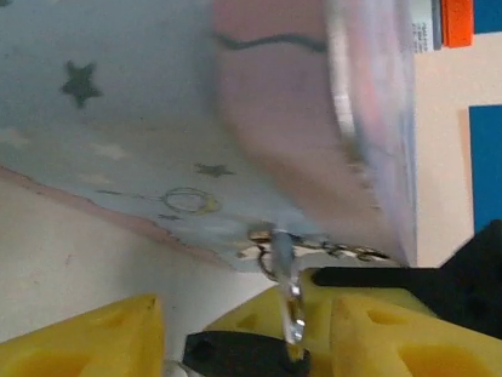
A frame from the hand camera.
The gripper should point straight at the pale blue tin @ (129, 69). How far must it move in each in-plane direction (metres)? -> 0.016 to the left, 0.053 up
